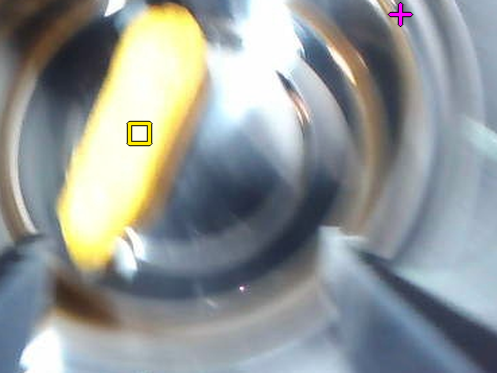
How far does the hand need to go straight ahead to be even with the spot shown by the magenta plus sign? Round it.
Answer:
16 cm.
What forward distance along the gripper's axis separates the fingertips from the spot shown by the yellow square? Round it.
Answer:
15 cm.
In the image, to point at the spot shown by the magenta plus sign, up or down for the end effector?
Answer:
Up.
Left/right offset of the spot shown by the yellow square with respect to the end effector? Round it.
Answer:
Left by 3 cm.
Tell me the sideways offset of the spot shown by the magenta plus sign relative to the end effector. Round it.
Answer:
Right by 9 cm.
